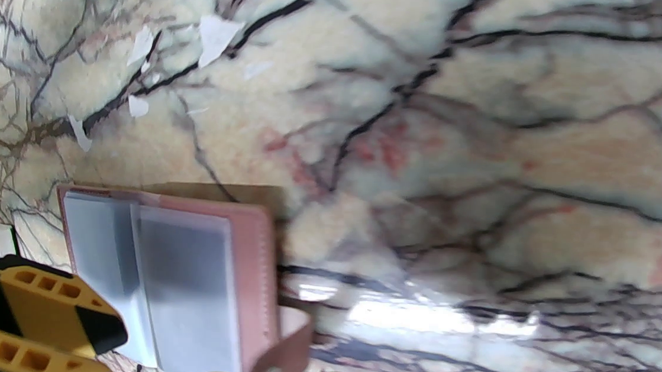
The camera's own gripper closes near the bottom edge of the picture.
How far apart are the fingertips and the holder seen at <258, 269> in cm? Roughly is fine. Return JSON. Answer: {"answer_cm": 6}
What forward advance puts the fingertips level with the strap seen at <286, 363> in cm? Roughly is fine. Return JSON. Answer: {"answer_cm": 3}
